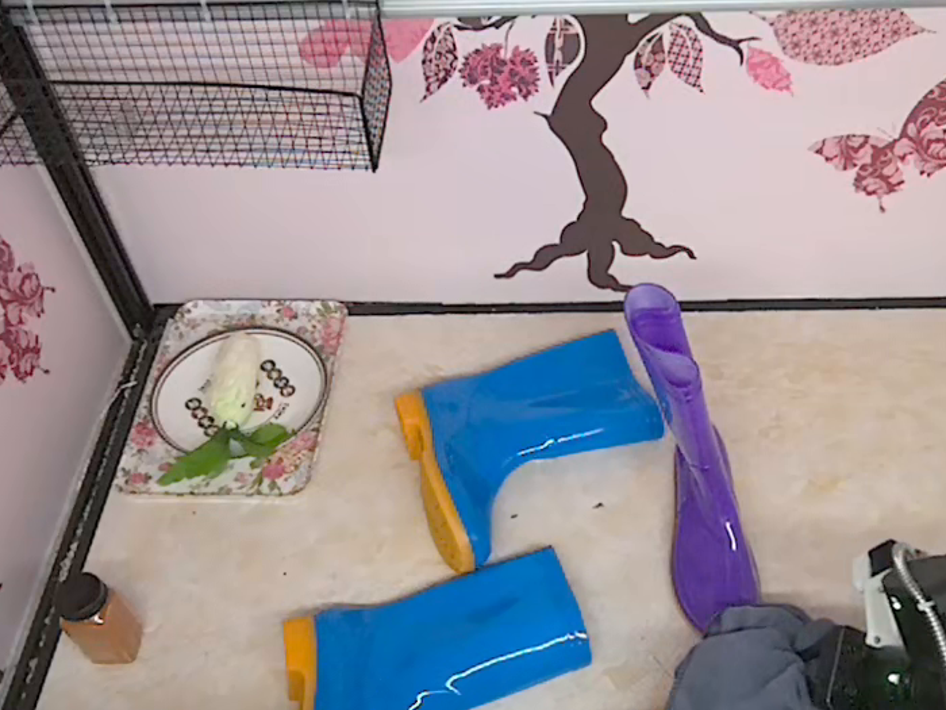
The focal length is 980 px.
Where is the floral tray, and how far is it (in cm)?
(154, 455), 108.6 cm
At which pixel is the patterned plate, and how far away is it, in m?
(291, 383), 1.142 m
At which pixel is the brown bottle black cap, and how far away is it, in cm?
(103, 625), 87.6 cm
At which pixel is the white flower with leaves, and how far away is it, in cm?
(234, 367), 110.8 cm
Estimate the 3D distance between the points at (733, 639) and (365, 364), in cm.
57.0
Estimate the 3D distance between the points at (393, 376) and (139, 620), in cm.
38.2
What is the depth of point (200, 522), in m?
1.04
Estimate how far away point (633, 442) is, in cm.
110.8
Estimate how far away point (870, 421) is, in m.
1.13
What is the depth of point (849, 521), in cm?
104.1
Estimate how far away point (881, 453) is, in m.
1.09
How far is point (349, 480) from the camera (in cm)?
106.9
